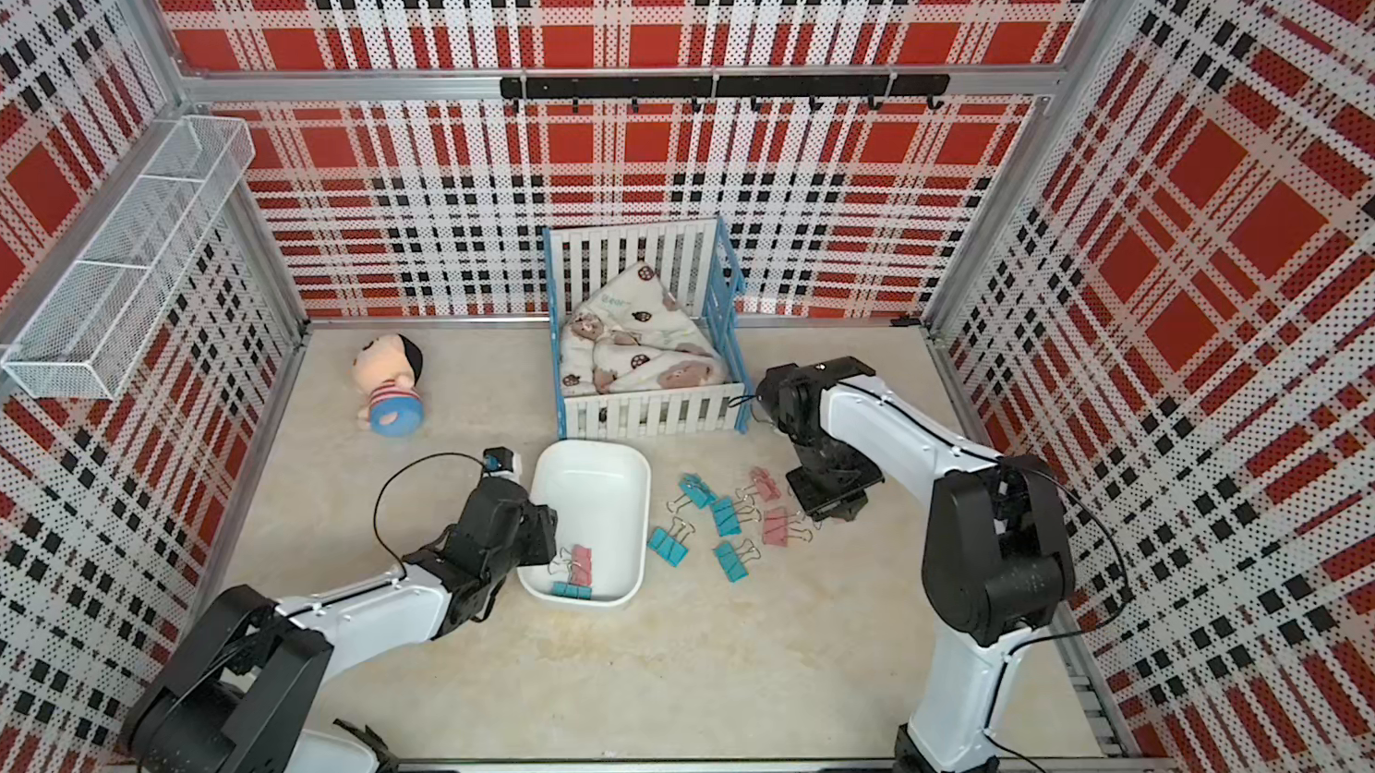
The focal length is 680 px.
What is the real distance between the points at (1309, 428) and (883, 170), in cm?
60.0
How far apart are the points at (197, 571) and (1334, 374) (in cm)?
131.8
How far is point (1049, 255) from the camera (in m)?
0.985
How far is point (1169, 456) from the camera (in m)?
0.783
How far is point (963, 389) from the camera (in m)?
1.193
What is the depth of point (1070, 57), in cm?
88.3
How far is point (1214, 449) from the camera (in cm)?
72.5
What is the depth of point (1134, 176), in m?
0.828
